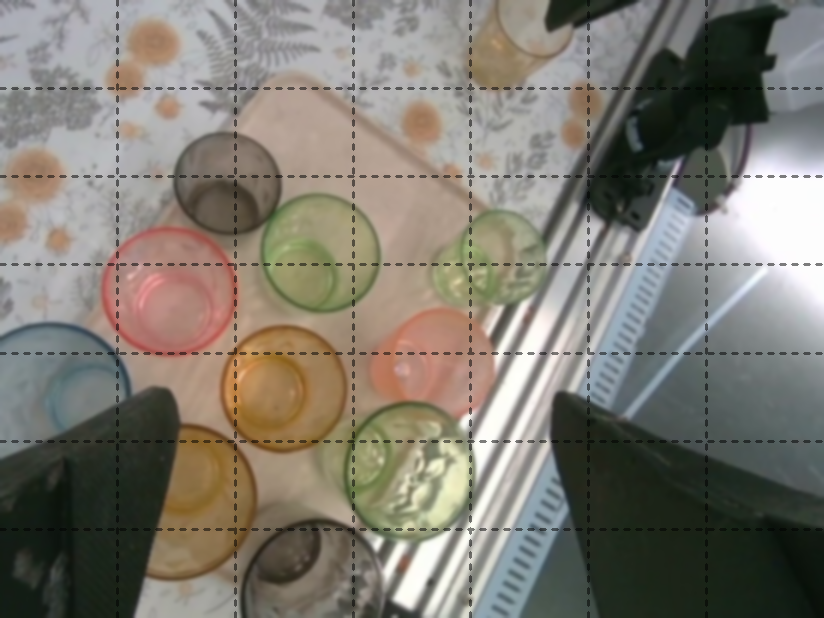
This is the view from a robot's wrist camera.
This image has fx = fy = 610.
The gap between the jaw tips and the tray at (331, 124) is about 17 in.
